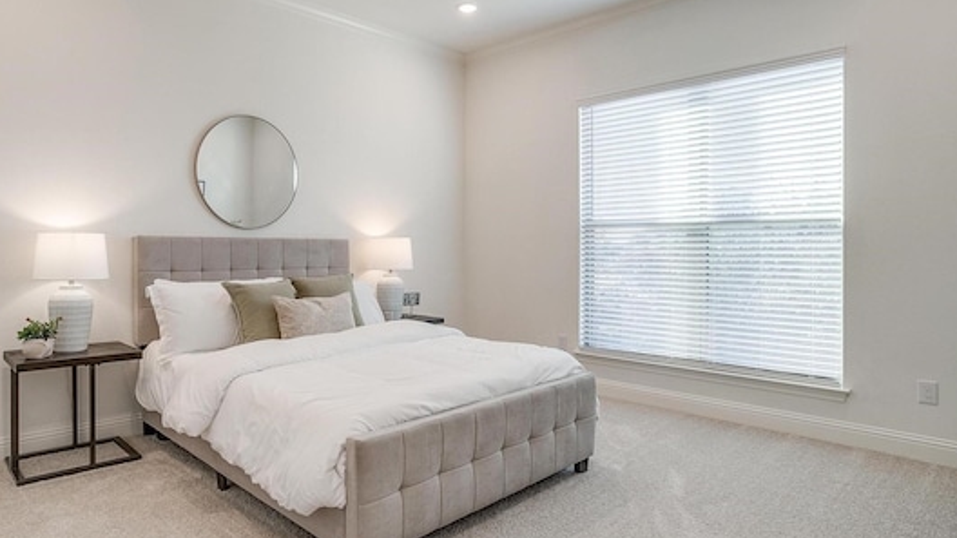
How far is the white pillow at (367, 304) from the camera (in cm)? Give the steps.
Opposite edges: (361, 278), (372, 324)
True size ≈ 33.8 cm
Size in the image = √((372 - 361)² + (324 - 278)²) = 47 px
Focal length ≈ 590 px
Depth = focal length · true size / size in the image = 590 · 33.8 / 47 = 424.3 cm
